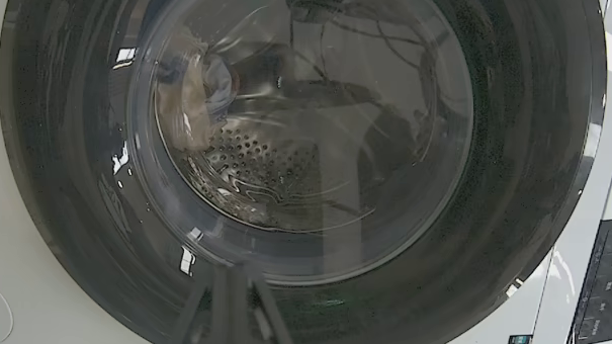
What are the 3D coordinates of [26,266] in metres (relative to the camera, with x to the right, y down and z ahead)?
(-0.282, 0.096, 0.462)

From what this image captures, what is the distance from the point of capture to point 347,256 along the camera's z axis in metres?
0.457

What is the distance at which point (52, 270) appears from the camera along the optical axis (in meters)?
0.463

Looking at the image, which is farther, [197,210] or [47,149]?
[197,210]

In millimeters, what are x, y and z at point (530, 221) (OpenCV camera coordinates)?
(165, 37, 387)

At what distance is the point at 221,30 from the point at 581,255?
14.31 inches

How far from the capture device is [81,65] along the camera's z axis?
357 mm

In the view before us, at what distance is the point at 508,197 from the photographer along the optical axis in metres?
0.393

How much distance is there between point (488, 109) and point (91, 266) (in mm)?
349

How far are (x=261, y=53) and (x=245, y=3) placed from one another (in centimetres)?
4.3

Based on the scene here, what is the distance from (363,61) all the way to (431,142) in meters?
0.088

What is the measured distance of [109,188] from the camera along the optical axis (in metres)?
0.402

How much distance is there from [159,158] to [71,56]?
0.129 metres

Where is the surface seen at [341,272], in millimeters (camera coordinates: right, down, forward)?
(30, 91, 448)

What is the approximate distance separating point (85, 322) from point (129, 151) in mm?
204

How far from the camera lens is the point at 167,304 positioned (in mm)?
428

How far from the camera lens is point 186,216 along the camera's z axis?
0.458 metres

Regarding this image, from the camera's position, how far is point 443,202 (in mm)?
423

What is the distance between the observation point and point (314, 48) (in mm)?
418
